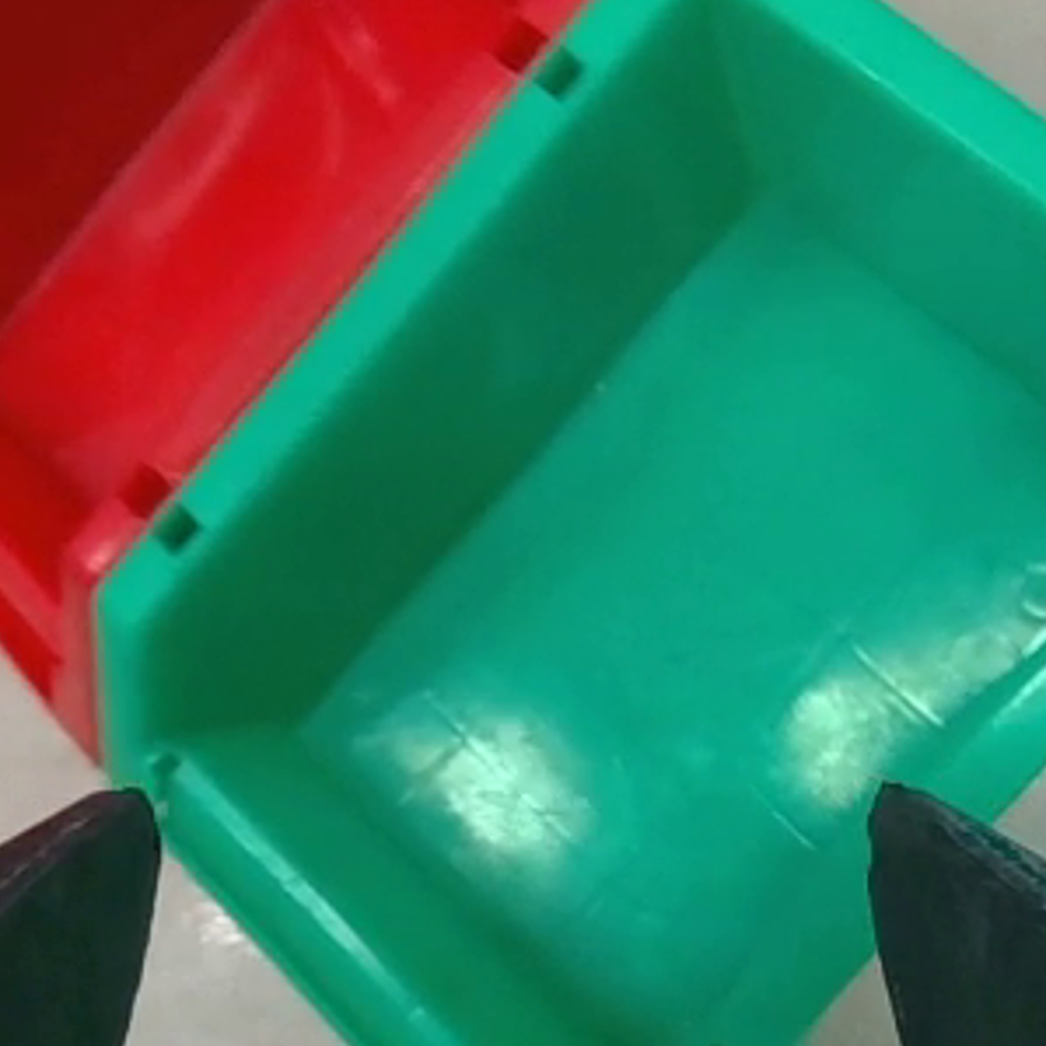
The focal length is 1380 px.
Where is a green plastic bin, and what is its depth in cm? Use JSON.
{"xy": [774, 446], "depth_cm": 26.4}
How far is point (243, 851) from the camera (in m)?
0.241
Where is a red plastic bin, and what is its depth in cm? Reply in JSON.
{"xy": [134, 82], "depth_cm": 29.5}
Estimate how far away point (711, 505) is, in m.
0.266
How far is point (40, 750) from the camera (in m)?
0.306
